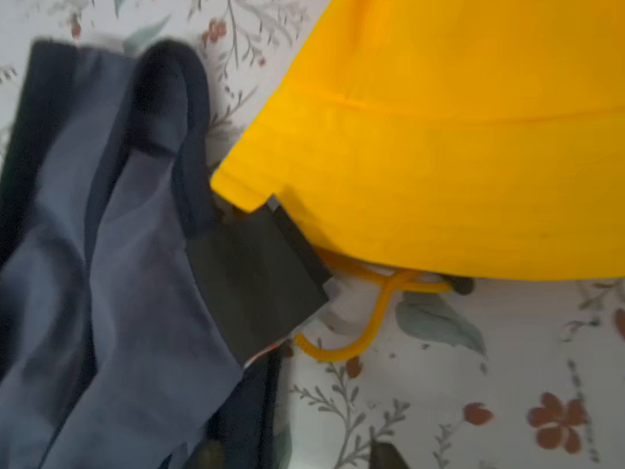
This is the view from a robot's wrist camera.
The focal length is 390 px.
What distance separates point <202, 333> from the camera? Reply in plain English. Around 126 mm.
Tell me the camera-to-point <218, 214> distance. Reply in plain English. Approximately 153 mm.
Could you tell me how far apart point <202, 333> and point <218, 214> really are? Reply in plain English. approx 47 mm
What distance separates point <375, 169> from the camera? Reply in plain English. About 140 mm from the camera.
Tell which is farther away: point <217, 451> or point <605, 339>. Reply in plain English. Point <605, 339>.
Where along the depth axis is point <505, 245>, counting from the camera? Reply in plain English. Depth: 129 mm.
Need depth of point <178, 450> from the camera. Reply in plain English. I'd say 128 mm.
